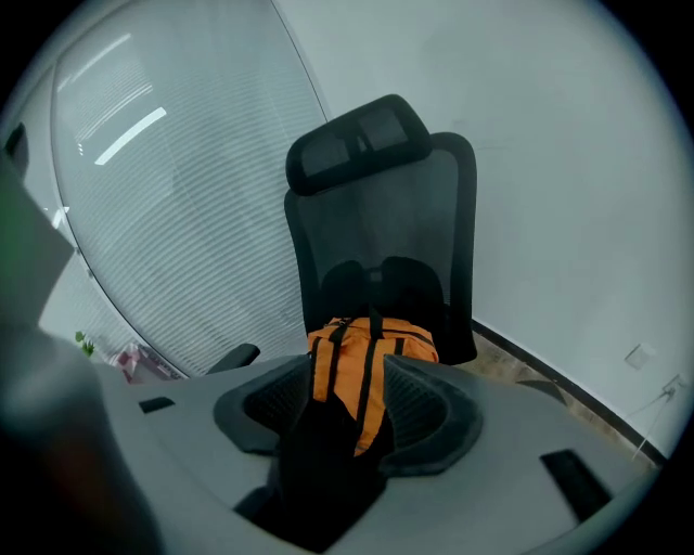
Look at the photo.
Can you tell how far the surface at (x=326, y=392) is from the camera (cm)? Roughly 24.7 centimetres.
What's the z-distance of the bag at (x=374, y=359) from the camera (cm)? Roughly 20.4 centimetres.
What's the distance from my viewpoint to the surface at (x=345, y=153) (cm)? Roughly 36.1 centimetres.
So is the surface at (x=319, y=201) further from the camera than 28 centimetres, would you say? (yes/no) Yes.
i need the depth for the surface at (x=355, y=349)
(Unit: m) Roughly 0.233 metres.
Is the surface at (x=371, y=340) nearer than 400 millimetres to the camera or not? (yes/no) Yes.
